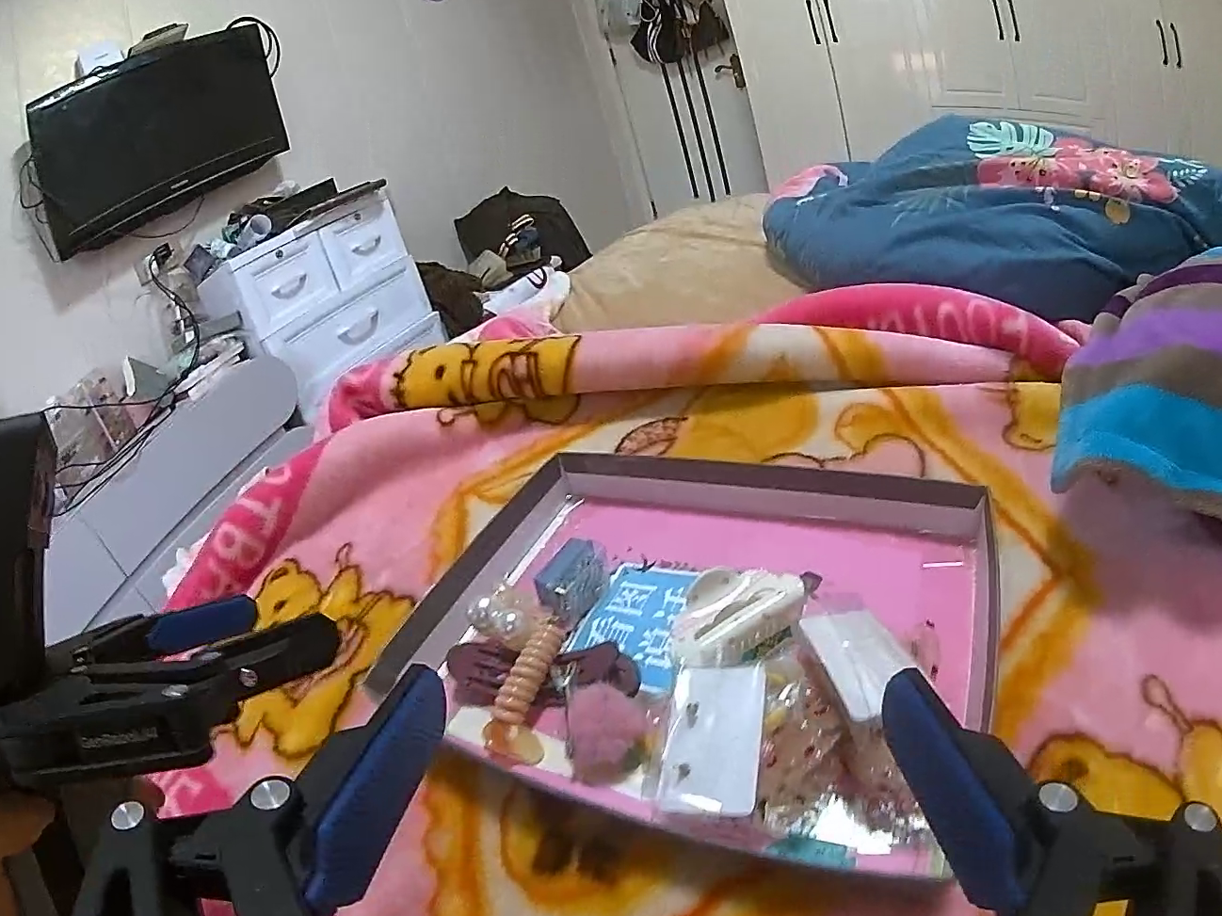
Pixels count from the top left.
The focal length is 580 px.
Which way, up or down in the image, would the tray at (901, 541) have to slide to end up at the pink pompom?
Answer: down
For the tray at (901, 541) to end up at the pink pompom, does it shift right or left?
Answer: left
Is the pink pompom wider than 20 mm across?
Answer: yes
